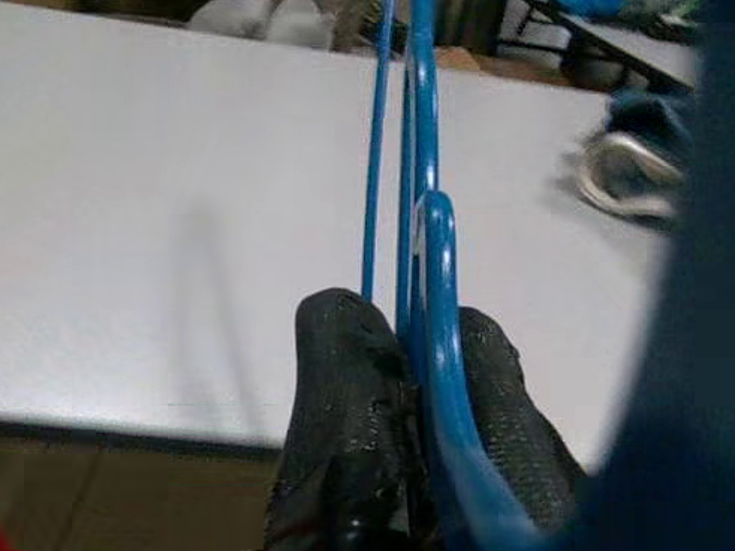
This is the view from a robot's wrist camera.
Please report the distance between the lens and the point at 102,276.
Roughly 32 cm.

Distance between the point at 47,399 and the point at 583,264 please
Roughly 33 cm.

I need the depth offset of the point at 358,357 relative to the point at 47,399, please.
Roughly -17 cm.

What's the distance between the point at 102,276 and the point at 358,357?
Roughly 28 cm.

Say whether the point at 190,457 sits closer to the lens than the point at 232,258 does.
Yes.

